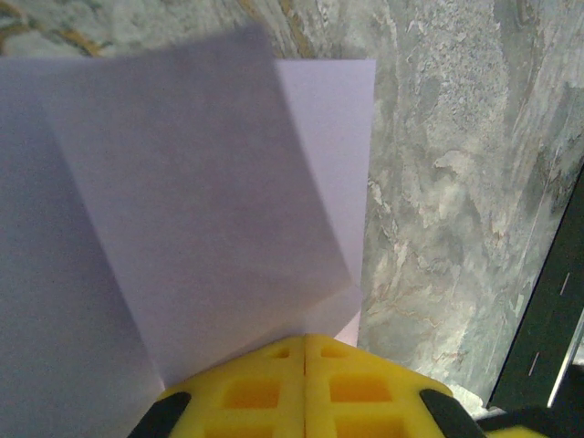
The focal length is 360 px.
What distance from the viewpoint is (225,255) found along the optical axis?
68mm

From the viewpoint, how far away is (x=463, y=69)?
0.387 ft

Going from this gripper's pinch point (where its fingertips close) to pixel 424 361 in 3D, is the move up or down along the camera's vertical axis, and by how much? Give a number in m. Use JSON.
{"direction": "down", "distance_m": 0.033}

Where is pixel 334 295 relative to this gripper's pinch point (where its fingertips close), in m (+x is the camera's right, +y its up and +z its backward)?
(0.009, 0.014, -0.004)

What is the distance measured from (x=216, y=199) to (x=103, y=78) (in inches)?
0.99

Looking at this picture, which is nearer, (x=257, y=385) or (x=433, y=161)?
(x=257, y=385)

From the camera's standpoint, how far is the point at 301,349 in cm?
8.0

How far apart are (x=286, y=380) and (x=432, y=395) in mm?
26

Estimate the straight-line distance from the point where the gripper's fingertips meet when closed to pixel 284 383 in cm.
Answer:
2.8

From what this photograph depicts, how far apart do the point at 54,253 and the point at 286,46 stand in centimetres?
5.1

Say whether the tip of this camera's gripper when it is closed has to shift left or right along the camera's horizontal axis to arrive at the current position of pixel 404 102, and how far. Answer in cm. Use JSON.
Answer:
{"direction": "right", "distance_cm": 2.8}

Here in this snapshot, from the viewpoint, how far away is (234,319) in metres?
0.074

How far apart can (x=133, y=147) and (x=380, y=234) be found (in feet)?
0.252

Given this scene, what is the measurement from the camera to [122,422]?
6.2 cm

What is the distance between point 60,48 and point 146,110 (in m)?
0.012

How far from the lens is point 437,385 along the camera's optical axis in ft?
0.213

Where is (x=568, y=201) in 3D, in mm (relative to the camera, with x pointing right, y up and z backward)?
(269, 18, -351)

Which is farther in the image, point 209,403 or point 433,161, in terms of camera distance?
point 433,161

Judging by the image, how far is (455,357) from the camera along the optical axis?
0.210 m

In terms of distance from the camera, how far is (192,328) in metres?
0.067

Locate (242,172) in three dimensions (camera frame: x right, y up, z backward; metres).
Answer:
(-0.010, 0.008, -0.064)

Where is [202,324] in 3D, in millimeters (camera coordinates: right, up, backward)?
(-18, -20, -68)

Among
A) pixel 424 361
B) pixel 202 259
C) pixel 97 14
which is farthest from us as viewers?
pixel 424 361

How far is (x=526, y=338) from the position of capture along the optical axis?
33.5cm

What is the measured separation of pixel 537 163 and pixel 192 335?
0.240 m

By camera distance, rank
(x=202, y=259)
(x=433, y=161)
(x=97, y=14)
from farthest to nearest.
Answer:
1. (x=433, y=161)
2. (x=202, y=259)
3. (x=97, y=14)

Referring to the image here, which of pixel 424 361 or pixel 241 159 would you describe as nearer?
pixel 241 159
